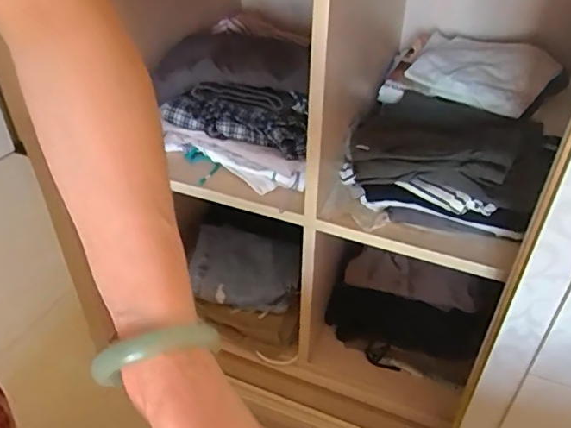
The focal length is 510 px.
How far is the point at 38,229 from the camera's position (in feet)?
5.949

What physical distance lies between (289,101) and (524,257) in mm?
412

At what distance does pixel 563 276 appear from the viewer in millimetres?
560

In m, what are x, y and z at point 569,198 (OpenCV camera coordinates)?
(0.283, -0.016, 0.504)

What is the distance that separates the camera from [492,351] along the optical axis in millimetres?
650

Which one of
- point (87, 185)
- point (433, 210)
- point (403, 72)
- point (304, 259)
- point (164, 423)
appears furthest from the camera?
point (403, 72)

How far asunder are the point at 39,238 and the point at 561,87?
1652mm

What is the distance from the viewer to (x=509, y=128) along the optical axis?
81.4 centimetres

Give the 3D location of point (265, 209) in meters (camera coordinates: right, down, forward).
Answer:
(-0.031, -0.007, 0.795)

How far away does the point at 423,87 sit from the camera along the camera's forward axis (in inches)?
34.36

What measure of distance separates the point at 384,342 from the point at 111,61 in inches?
30.85

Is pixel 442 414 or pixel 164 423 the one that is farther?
pixel 442 414

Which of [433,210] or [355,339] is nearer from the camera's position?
[433,210]

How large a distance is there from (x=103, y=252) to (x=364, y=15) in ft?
2.349

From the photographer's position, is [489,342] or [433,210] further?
[433,210]

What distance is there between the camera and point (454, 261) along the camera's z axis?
704 mm

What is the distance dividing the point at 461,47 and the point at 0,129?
143.4 cm

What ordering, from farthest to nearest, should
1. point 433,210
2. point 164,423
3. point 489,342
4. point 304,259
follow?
point 304,259 > point 433,210 > point 489,342 > point 164,423

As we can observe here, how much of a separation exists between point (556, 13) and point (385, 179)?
428mm

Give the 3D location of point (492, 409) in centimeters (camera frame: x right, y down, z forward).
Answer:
(30.1, 28.4, 73.2)

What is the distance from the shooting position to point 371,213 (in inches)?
30.50

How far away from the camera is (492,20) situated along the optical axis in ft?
2.991

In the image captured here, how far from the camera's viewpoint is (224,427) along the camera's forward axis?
0.242 m
